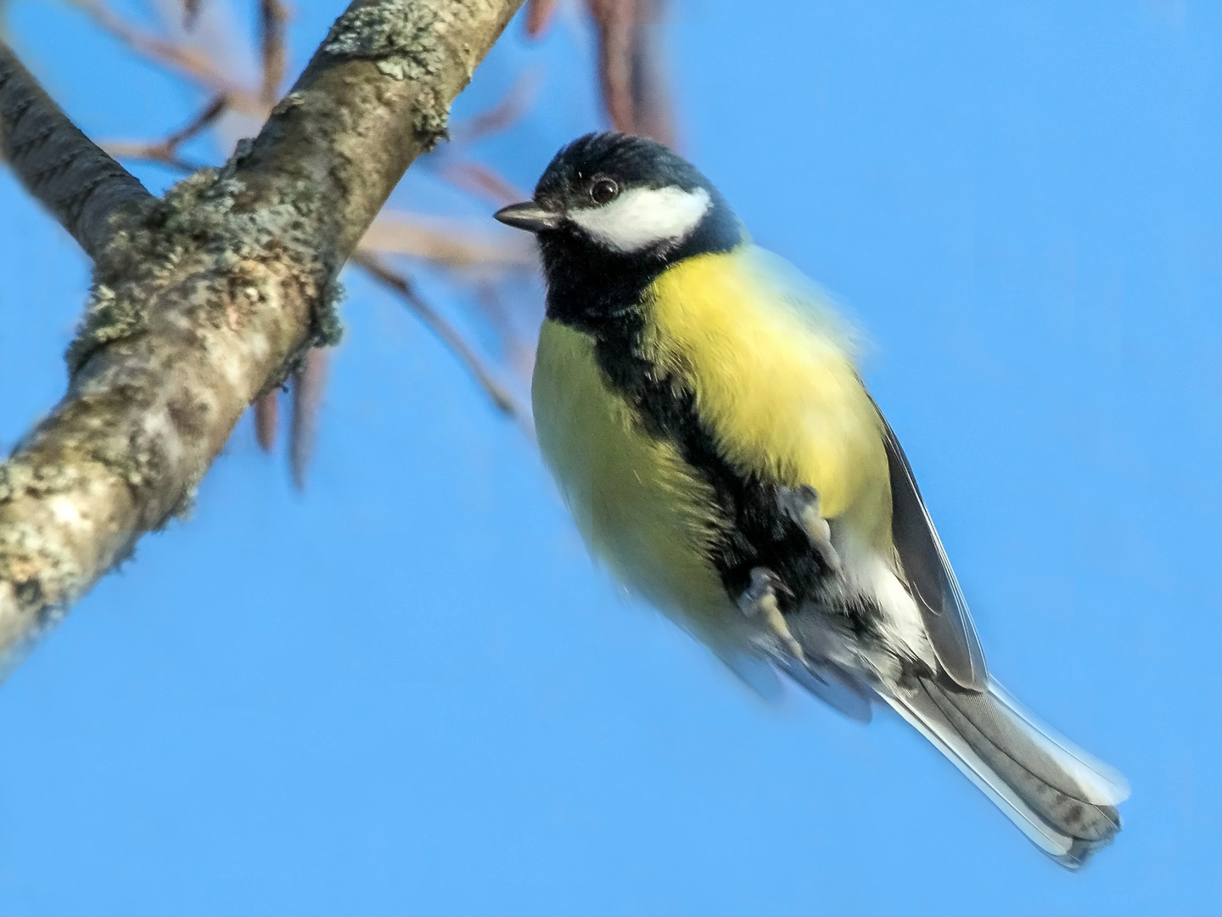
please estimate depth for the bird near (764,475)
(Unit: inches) The depth is 8.8 inches.
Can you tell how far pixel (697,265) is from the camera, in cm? Approximately 23.1 centimetres.
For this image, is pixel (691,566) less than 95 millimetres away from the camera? nope
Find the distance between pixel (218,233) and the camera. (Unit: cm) Close to 16.6 centimetres.
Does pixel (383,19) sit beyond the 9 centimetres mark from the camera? yep
